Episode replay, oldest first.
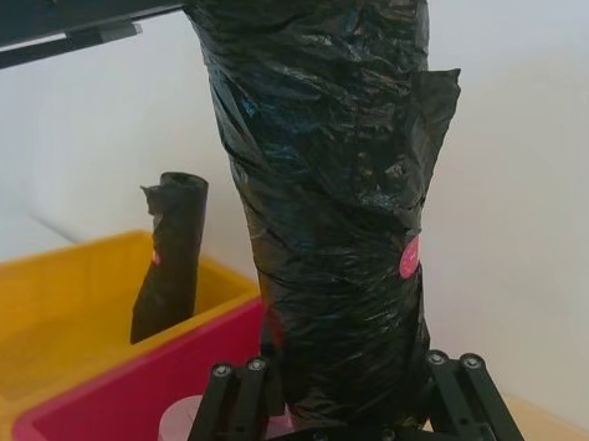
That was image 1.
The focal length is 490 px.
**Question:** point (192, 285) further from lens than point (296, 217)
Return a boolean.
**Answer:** true

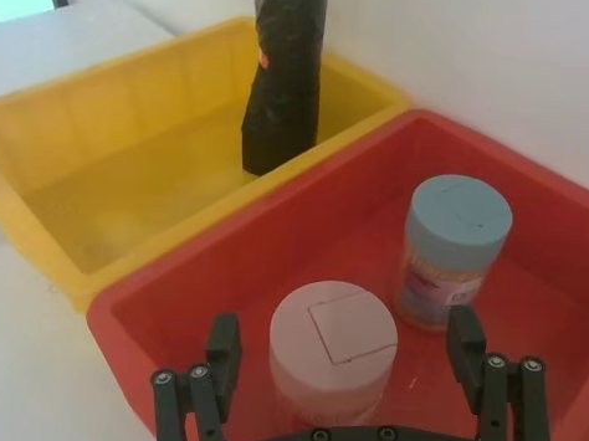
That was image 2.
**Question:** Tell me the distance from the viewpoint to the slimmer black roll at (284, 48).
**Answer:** 297 millimeters

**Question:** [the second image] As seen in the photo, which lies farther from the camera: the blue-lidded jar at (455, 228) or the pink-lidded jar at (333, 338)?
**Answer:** the blue-lidded jar

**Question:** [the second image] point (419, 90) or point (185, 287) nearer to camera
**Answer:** point (185, 287)

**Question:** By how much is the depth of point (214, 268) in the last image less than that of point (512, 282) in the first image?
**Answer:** 92 millimeters

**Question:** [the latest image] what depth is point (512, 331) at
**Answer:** 270 millimeters

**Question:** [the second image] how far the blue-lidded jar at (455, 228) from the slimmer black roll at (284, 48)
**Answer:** 154 millimeters

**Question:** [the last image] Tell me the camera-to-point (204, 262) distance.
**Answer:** 234 millimeters

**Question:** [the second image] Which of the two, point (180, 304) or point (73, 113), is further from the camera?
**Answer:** point (73, 113)

